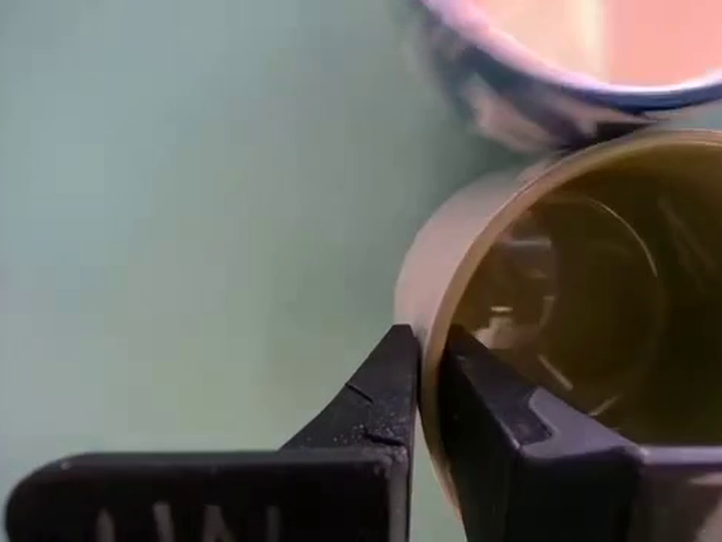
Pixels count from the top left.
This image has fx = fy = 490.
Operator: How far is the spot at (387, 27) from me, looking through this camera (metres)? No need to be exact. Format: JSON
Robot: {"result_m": 0.19}
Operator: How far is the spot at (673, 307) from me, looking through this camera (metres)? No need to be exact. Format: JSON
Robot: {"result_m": 0.14}
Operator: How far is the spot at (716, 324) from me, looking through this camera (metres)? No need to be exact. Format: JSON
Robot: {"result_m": 0.13}
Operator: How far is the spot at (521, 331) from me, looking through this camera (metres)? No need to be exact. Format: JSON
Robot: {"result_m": 0.15}
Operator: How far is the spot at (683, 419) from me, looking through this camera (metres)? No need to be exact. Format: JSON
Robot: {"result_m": 0.13}
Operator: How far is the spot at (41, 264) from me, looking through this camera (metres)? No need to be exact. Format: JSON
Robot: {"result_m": 0.22}
